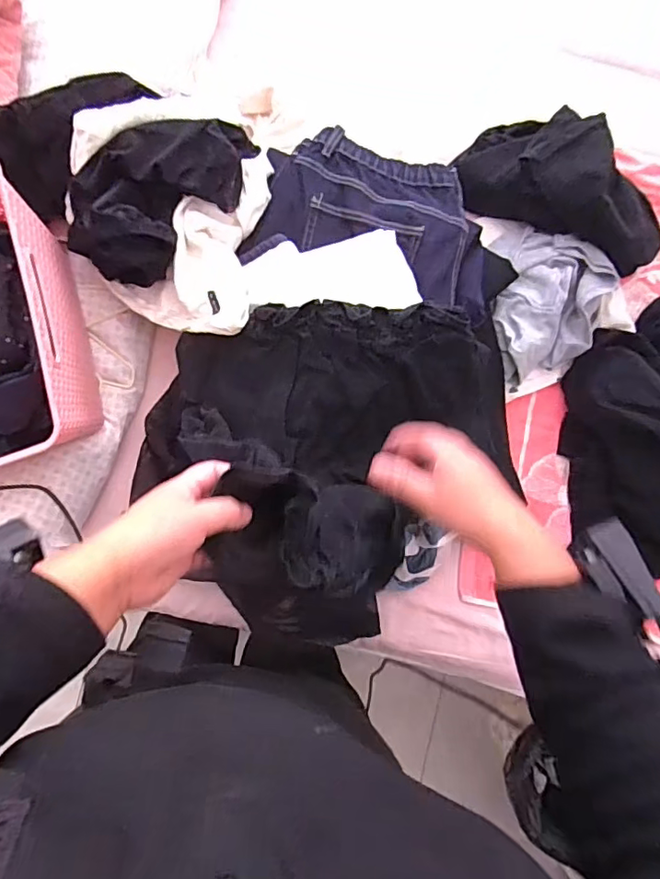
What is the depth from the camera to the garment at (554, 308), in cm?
79.3
